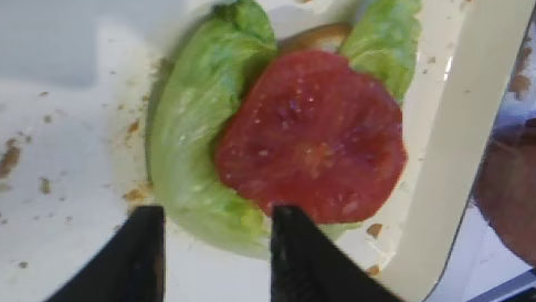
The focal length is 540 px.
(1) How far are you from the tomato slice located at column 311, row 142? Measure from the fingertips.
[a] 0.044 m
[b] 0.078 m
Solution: [b] 0.078 m
